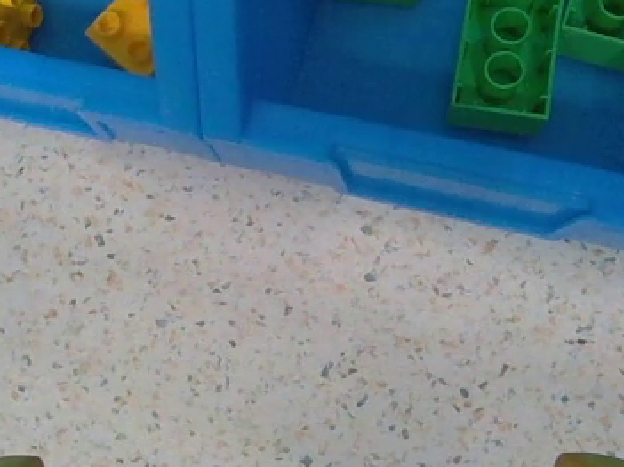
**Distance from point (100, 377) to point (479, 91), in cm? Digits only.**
17

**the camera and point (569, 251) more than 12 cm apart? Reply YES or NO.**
YES

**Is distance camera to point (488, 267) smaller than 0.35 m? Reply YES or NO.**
YES

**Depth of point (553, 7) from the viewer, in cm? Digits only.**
24

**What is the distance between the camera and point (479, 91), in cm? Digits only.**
24

